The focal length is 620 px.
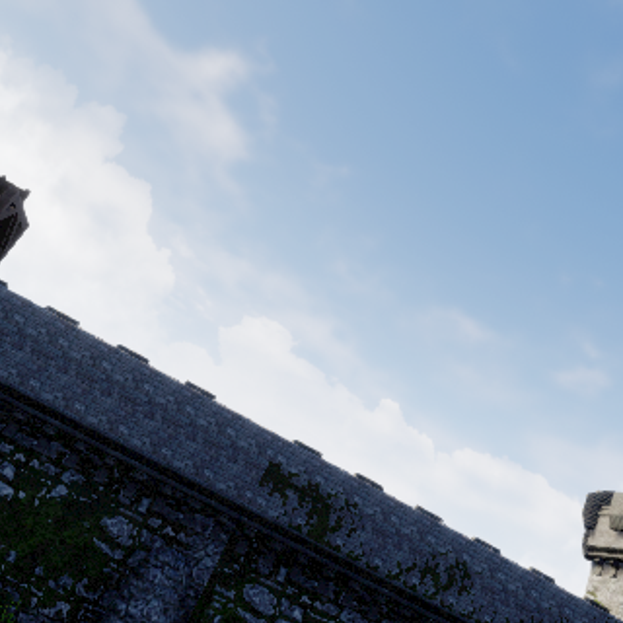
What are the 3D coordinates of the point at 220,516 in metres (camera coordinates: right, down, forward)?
(-2.84, 6.57, 20.07)

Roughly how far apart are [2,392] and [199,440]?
19.9 ft

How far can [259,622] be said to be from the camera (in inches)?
782

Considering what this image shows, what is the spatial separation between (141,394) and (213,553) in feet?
18.3

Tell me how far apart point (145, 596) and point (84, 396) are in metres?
6.23

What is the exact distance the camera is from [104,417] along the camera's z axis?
1978 centimetres

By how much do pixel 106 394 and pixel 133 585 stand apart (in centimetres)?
575

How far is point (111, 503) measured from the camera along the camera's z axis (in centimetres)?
1963

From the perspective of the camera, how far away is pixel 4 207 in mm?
21609

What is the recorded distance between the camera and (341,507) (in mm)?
21092

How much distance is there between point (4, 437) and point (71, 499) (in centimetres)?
274

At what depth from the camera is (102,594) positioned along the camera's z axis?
18.9m

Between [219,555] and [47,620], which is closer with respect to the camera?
[47,620]

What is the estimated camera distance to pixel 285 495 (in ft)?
67.8

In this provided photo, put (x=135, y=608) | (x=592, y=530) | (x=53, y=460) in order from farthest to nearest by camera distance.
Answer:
(x=592, y=530) → (x=53, y=460) → (x=135, y=608)

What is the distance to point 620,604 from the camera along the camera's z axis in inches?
1109

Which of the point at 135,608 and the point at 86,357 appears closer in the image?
the point at 135,608

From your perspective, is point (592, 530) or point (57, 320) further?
point (592, 530)

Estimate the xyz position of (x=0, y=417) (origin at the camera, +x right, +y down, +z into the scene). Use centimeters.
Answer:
(-940, 325, 1945)

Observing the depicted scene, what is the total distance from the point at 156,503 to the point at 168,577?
7.27ft

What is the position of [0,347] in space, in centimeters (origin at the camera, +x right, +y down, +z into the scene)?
(-945, 112, 1953)

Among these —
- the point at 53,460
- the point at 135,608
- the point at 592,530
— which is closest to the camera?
the point at 135,608

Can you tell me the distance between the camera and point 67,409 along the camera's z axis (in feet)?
64.2
